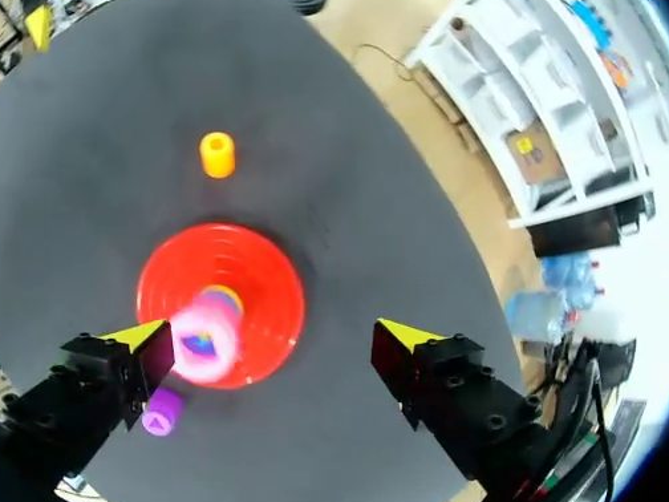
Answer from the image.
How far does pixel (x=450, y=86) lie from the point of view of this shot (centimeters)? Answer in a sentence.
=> In this image, the depth of pixel (x=450, y=86) is roughly 116.7 cm.
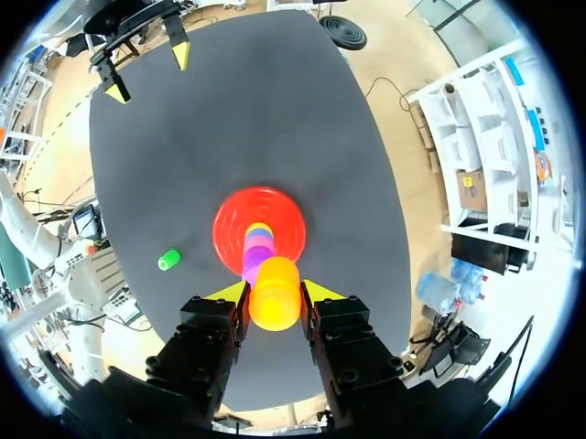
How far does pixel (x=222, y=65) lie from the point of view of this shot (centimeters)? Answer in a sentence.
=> In this image, the depth of pixel (x=222, y=65) is roughly 31.7 cm.
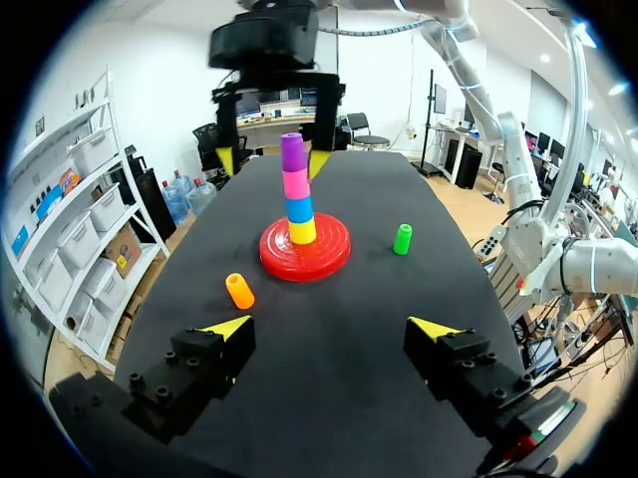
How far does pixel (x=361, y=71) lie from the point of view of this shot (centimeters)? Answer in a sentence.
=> In this image, the depth of pixel (x=361, y=71) is roughly 237.6 cm.
